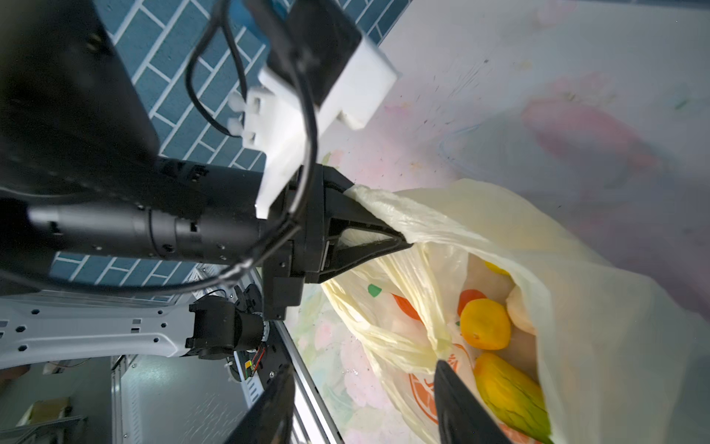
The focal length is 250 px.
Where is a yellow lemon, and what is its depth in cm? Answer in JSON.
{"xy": [484, 324], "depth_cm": 28.9}
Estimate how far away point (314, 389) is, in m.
0.416
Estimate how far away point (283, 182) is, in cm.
11.8
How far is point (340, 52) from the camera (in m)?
0.087
